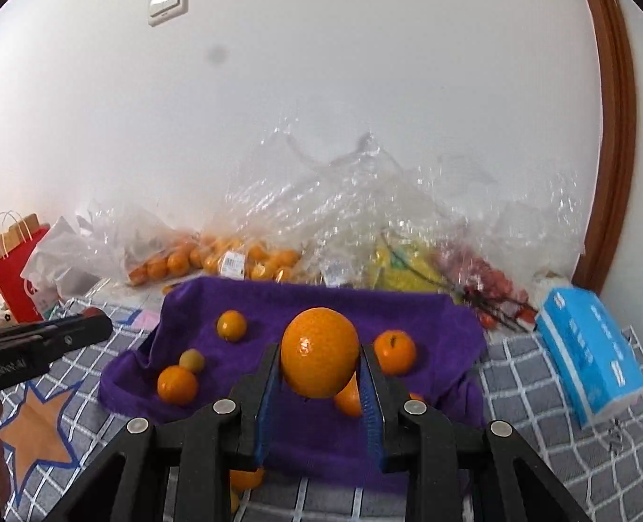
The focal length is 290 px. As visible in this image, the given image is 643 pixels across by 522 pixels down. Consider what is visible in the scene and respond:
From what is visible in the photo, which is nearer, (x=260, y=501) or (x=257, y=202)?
(x=260, y=501)

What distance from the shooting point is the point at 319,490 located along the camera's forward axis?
0.550ft

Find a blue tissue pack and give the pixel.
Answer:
(590, 357)

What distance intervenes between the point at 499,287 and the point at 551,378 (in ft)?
0.468

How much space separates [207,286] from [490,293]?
367 mm

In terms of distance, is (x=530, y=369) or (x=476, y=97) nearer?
(x=530, y=369)

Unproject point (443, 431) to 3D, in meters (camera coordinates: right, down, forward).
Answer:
(0.032, 0.043, 0.061)

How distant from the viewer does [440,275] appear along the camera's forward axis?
1.128 ft

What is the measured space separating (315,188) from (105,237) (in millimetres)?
316

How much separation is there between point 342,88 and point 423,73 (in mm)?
123

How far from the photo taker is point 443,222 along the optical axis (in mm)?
333

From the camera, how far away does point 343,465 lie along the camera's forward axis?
0.522 feet

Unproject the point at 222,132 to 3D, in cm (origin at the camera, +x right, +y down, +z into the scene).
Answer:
(-16.3, -21.5, 43.0)

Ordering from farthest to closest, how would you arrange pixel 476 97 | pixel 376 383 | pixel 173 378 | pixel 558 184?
pixel 476 97 → pixel 558 184 → pixel 173 378 → pixel 376 383

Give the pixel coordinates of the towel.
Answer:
[305, 306]

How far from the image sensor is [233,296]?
35.9 cm

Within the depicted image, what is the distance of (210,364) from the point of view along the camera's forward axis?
282 mm

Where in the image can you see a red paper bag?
[16,263]

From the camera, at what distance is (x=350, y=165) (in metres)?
0.403

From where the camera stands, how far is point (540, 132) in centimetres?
33.7
